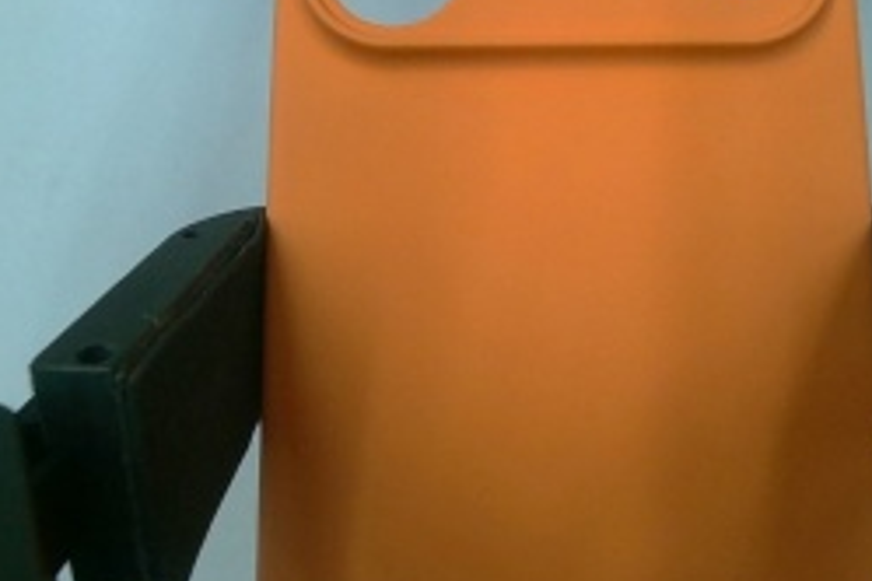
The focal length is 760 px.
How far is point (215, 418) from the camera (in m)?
0.074
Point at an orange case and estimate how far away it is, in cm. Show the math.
Location: (576, 418)
Endpoints: (271, 206), (870, 206)
Size in pixels = 870 - 271 = 599 px
True size ≈ 6.8 cm
Distance from the camera = focal length × true size / size in pixels = 760 × 6.8 / 599 = 8.6 cm
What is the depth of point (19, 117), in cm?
24.3
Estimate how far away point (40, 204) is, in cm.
23.0
